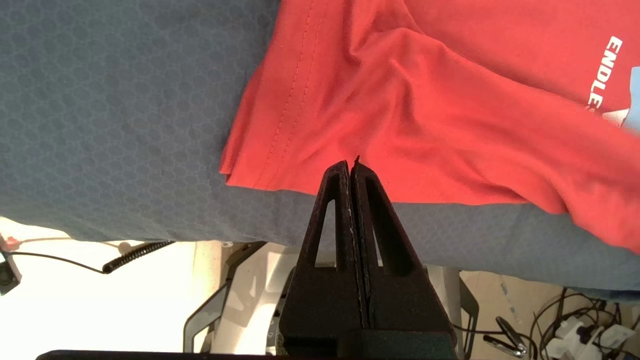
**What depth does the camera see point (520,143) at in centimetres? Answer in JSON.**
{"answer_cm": 21.3}

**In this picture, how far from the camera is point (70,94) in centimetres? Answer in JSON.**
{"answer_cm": 16.1}

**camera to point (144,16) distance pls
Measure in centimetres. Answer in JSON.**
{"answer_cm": 15.5}

